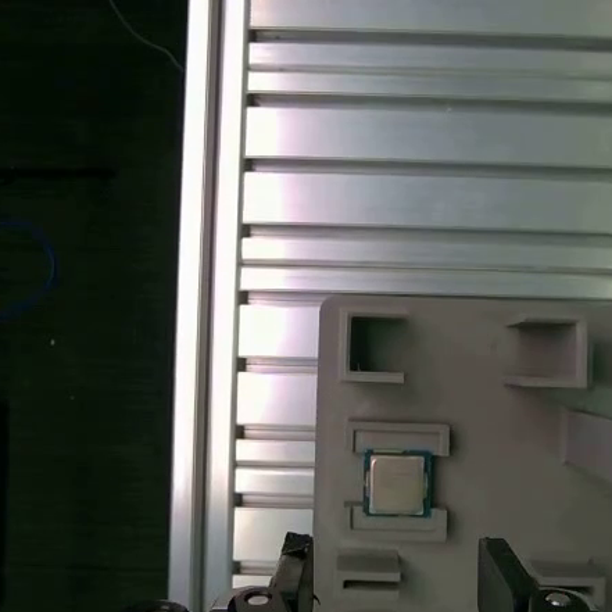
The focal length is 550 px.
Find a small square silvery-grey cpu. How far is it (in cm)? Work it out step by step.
Location: (397, 478)
Edges: (365, 483), (429, 483)
Apparent size = 429 - 365 = 64 px
Actual size ≈ 3.5 cm
Distance from the camera = focal length * actual size / apparent size = 550 * 3.5 / 64 = 30.1 cm
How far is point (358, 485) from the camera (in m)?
0.316
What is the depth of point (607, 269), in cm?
32.7
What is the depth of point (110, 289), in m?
1.192
